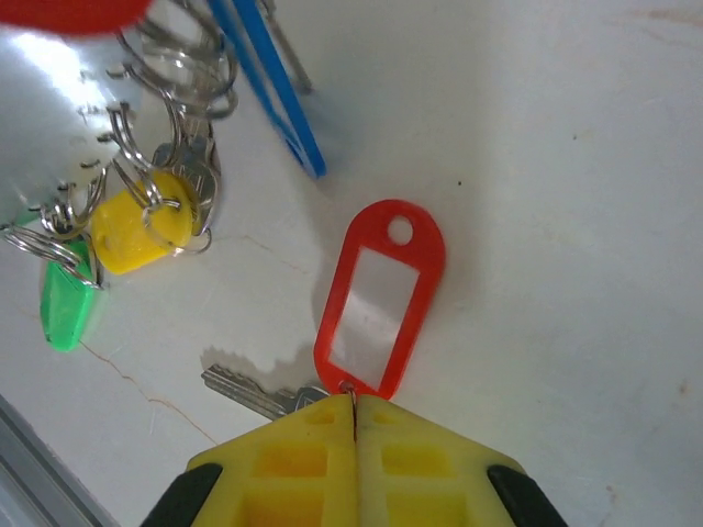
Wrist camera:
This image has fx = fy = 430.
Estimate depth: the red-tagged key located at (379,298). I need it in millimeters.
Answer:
The camera is 95 mm from the red-tagged key located at (379,298).
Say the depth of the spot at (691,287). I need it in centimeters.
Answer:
It's 6.8 cm away.
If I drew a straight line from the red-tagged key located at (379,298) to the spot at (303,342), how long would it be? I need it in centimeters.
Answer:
Looks like 2.5 cm.
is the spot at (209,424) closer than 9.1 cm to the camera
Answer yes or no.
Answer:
No.
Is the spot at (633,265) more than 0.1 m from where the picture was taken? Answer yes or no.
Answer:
No.
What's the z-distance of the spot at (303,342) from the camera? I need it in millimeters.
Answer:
Its depth is about 107 mm.
